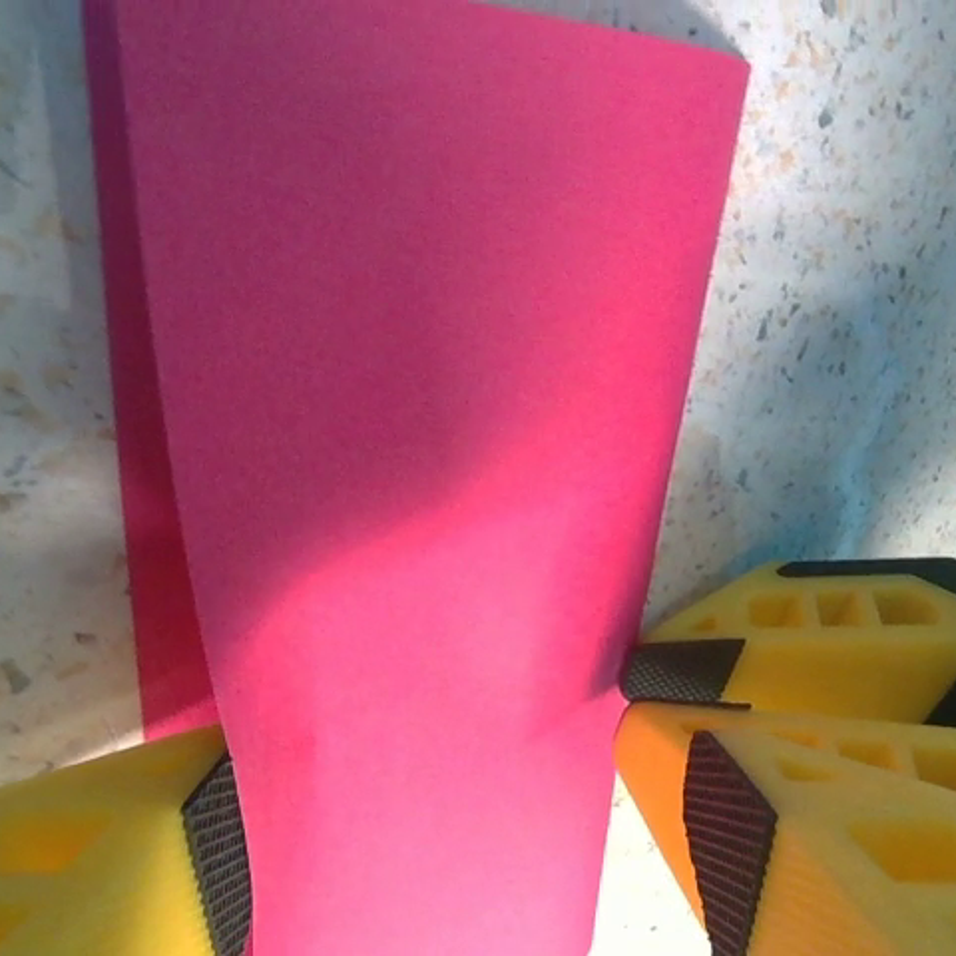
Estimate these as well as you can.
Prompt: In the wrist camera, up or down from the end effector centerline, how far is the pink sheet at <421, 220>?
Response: Estimate: 58 millimetres up.

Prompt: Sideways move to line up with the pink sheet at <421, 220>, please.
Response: 7 millimetres left, roughly.

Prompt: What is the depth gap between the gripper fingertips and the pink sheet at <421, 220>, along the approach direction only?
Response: 29 millimetres more.

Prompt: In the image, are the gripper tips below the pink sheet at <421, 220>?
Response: Yes.

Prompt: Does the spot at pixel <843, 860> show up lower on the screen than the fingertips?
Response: Yes.

